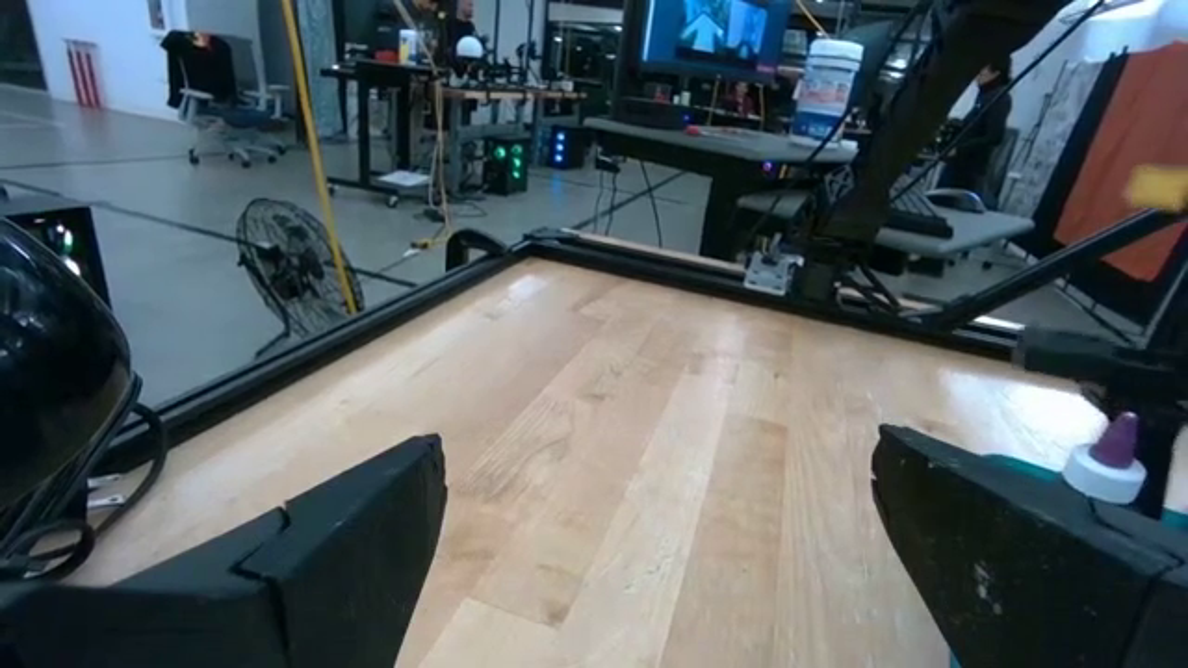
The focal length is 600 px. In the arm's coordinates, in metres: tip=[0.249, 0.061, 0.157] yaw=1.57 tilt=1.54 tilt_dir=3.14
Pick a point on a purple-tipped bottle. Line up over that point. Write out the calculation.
Purple-tipped bottle: pixel (1114, 455)
Spot straight below the gripper: below the image
Offset right in the image ≈ 0.243 m
Offset up in the image ≈ 0.148 m
Image right, in the arm's axes = (cos(yaw), sin(yaw)) = (cos(1.57), sin(1.57)) = (0.001, 1.000)
Image up, in the arm's axes = (-sin(yaw), cos(yaw)) = (-1.000, 0.001)
Move = offset right * image right + offset up * image up = 0.243 * (0.001, 1.000) + 0.148 * (-1.000, 0.001) = (-0.148, 0.243) m
Goal = tip + move = (0.249, 0.061) + (-0.148, 0.243) = (0.101, 0.304) m
Distance to move = sqrt((-0.148)^2 + 0.243^2) = 0.285 m
Already lined up (within 0.02 m)? 0.285 >= 0.02, so no
